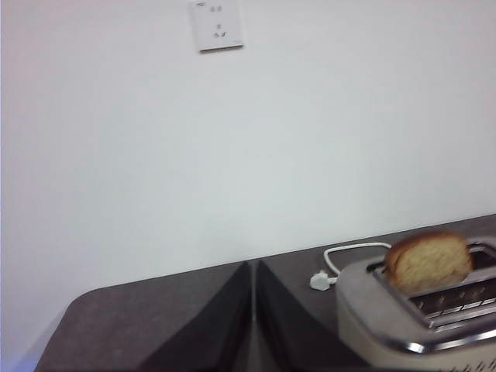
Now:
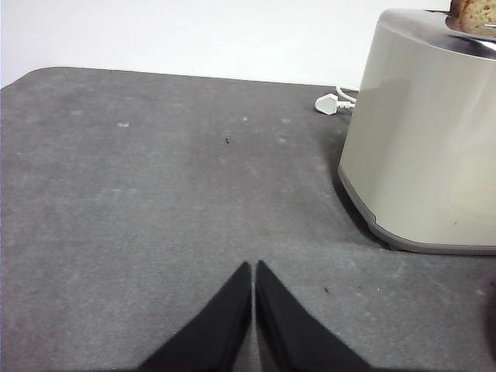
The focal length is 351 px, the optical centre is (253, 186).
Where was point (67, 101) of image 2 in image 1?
[106, 339]
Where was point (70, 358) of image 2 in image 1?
out of view
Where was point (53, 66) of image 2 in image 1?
[86, 291]
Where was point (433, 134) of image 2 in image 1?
out of view
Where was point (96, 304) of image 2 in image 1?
out of view
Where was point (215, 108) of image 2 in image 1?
hidden
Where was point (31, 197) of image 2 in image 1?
out of view
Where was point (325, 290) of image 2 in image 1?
out of view
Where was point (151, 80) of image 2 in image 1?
[169, 286]
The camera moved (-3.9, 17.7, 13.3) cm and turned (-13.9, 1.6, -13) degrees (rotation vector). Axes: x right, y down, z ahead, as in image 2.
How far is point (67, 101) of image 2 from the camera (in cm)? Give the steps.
Match in image 1: (106, 339)
Lens distortion: small
Without the rotation = (106, 339) rotated by (13.9, -1.6, 13) degrees = (84, 212)
Shift in y = 212 - 101 = 111 px
Pixels from centre = 212 - 186 = 26 px
Depth = (focal length * move down - pixels from centre * move ahead) / shift = (351 * 17.7 - 26 * 13.3) / 111 = (6212.7 - 345.8) / 111 = 5866.9 / 111 = 52.9 cm
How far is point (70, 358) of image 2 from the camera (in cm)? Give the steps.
Match in image 1: out of view, so can't triangulate
Depth by eye ~ 21.2 cm
